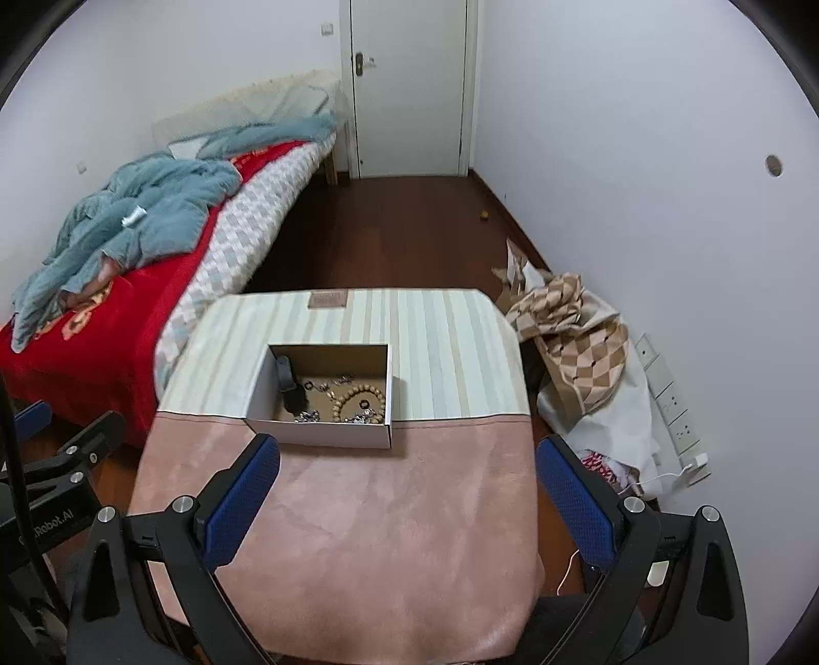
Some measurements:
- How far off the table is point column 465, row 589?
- Measured up from the table, point column 465, row 589 is at 0.000 meters.
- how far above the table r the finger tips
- The tool tip's height over the table is 0.267 meters.
